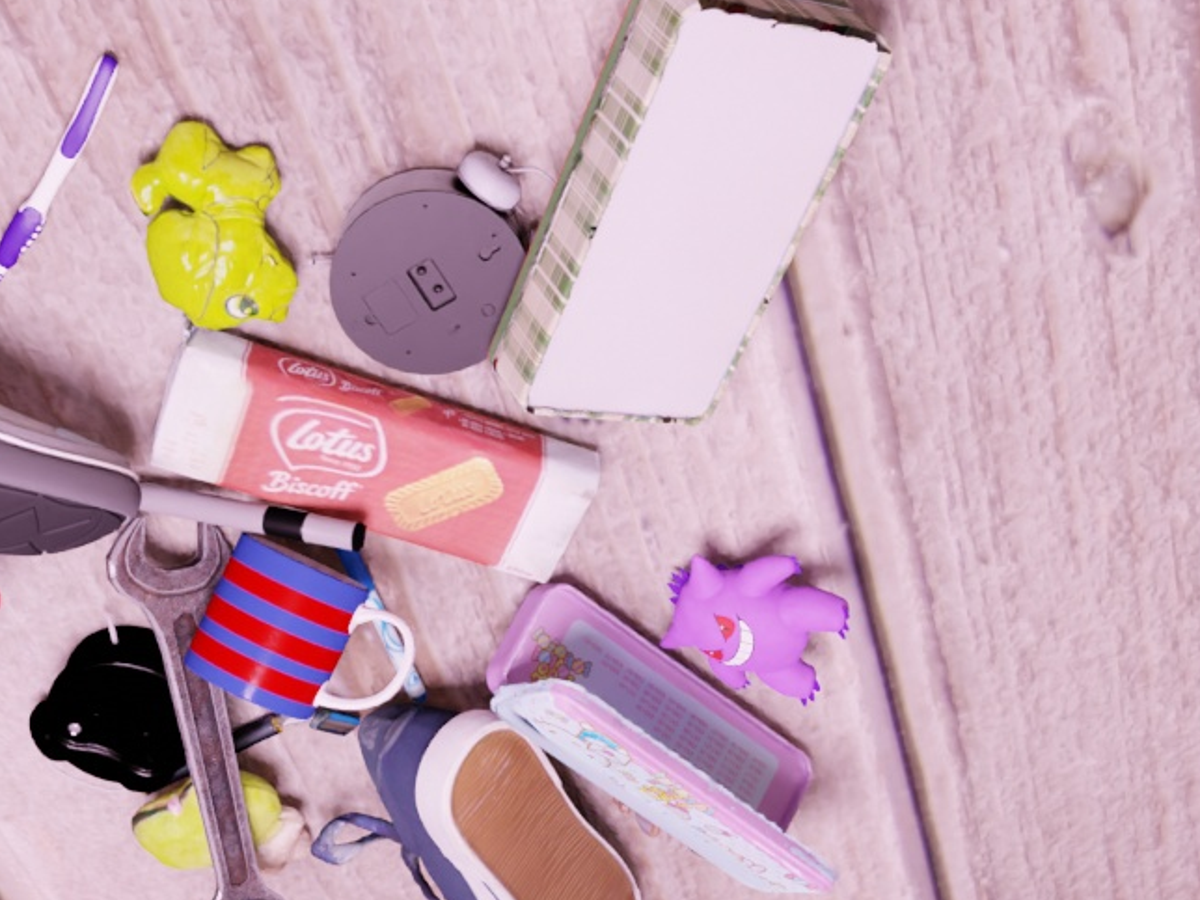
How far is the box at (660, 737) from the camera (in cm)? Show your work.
Opposite edges: (501, 640), (835, 879)
True span: about 22.3 cm
Span in pixels = sqrt((835 - 501)^2 + (879 - 640)^2) = 411 px
Focal length: about 1710 px
Distance from the camera = focal length * true span / span in pixels = 1710 * 22.3 / 411 = 92.8 cm
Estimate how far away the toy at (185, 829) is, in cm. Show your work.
Opposite edges: (131, 826), (304, 820)
True span: about 10.4 cm
Span in pixels = sqrt((304 - 131)^2 + (826 - 820)^2) = 173 px
Distance from the camera = focal length * true span / span in pixels = 1710 * 10.4 / 173 = 102.8 cm
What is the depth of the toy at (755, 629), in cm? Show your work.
Opposite edges: (662, 636), (847, 635)
True span: about 9.9 cm
Span in pixels = sqrt((847 - 662)^2 + (636 - 635)^2) = 185 px
Distance from the camera = focal length * true span / span in pixels = 1710 * 9.9 / 185 = 91.5 cm
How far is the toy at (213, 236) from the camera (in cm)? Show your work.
Opposite edges: (200, 119), (200, 328)
True span: about 9.9 cm
Span in pixels = 328 - 119 = 209 px
Distance from the camera = focal length * true span / span in pixels = 1710 * 9.9 / 209 = 81.0 cm
